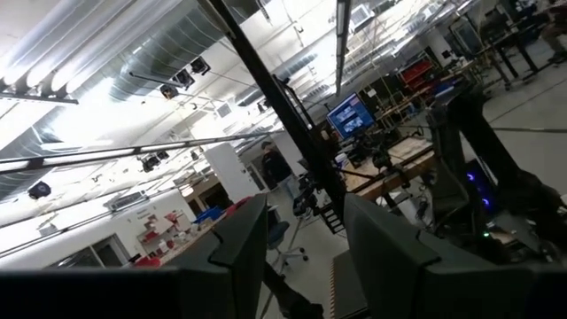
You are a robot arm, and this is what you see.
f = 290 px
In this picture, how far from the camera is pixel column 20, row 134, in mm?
That's 2356mm.
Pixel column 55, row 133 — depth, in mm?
About 2622mm.
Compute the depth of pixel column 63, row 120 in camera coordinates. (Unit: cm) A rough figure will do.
Approximately 254cm.
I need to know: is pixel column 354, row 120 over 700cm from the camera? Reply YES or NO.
NO
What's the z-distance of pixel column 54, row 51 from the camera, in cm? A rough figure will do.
Close to 185cm.
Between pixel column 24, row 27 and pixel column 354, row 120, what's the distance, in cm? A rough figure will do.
Best guess: 289cm.
